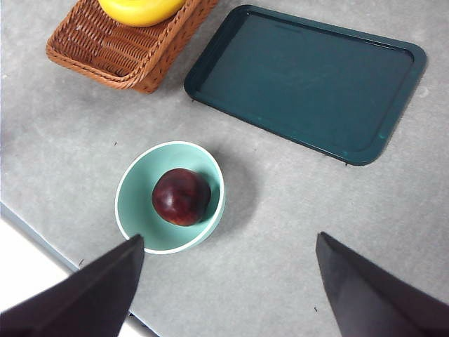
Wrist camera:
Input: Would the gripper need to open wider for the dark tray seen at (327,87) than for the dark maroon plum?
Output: yes
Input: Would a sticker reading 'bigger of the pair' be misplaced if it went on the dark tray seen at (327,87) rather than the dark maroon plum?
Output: no
